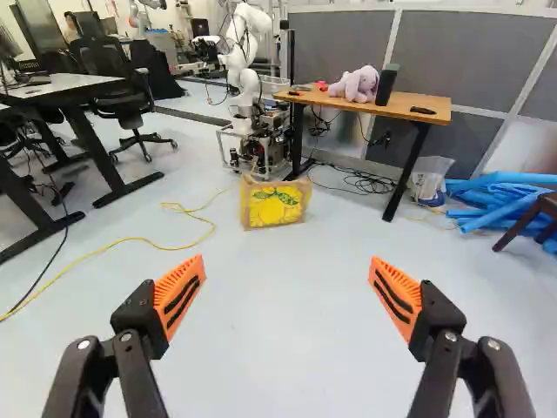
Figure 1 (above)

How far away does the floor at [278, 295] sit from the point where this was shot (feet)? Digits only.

3.4

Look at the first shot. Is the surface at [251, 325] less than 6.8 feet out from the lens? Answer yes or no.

yes

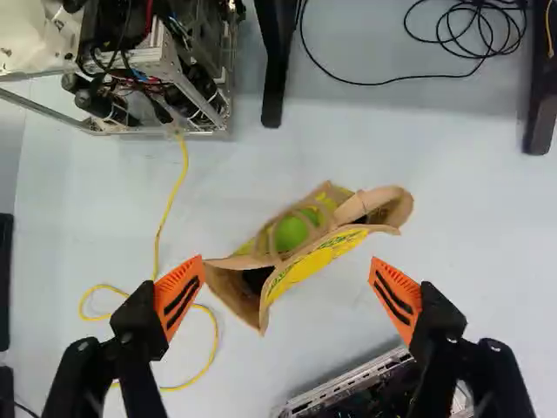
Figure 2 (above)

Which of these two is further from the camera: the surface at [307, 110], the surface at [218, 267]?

surface at [307, 110]

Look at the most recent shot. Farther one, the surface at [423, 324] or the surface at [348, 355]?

surface at [348, 355]

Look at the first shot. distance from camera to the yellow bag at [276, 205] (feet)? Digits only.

4.5

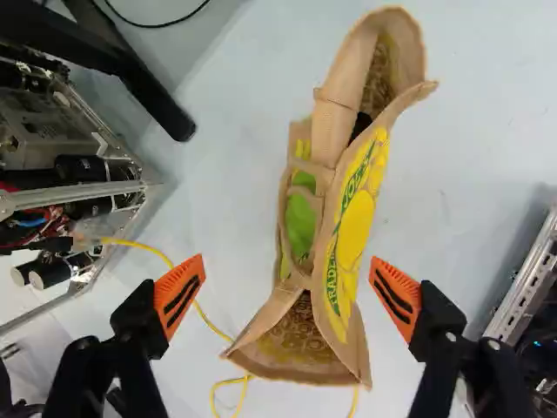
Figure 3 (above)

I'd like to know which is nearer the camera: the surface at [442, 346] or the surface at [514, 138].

surface at [442, 346]

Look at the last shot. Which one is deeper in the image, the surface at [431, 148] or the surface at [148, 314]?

surface at [431, 148]

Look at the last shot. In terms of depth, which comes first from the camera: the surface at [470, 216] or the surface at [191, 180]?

surface at [470, 216]

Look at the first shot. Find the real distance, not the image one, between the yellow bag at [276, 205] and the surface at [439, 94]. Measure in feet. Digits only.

4.4

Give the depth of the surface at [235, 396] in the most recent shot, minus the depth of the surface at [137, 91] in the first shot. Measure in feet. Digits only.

-4.0

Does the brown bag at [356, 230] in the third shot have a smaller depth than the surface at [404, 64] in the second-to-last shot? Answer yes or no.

yes

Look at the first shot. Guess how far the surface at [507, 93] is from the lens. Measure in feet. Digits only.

4.0

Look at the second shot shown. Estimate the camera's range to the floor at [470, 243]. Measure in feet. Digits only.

2.2

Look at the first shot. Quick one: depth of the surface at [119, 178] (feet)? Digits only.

5.3

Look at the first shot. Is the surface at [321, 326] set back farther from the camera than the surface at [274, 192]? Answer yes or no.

no

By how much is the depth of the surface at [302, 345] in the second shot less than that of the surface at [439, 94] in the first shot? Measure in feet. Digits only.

2.3

